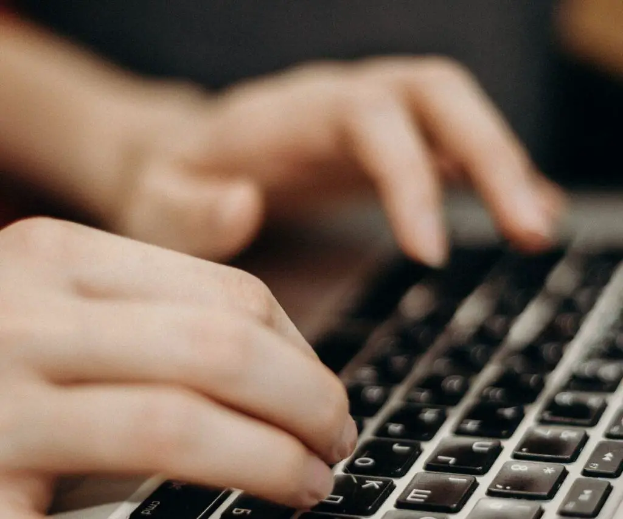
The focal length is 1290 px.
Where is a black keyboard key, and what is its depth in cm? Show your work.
Pixel: (437, 493)
Endpoints: (398, 498), (477, 486)
Span in pixels = √((477 − 398)² + (498 − 486)²) = 80 px
True span ≈ 1.4 cm
Depth = focal length × true span / span in pixels = 1290 × 1.4 / 80 = 22.6 cm
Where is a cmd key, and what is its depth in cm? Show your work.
Pixel: (179, 501)
Endpoints: (131, 514), (229, 493)
Span in pixels = √((229 − 131)² + (514 − 493)²) = 100 px
True span ≈ 1.8 cm
Depth = focal length × true span / span in pixels = 1290 × 1.8 / 100 = 23.2 cm
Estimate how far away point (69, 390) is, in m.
0.224
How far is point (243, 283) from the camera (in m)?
0.235
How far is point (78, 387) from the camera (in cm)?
22.4
